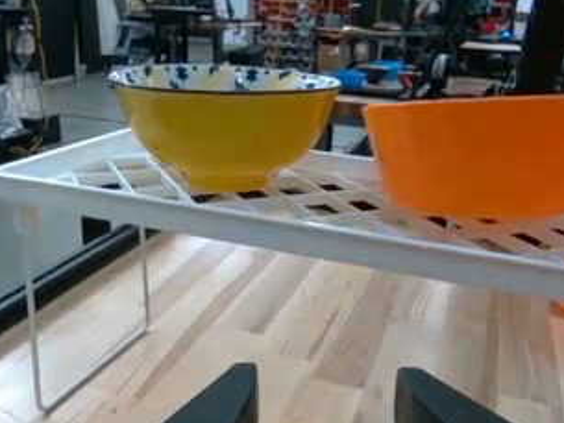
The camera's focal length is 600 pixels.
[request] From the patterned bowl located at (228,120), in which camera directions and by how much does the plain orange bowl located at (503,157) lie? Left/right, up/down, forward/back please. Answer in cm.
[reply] 11.3 right / 2.6 down / 4.1 back
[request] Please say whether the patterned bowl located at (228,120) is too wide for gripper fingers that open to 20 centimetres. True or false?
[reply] False
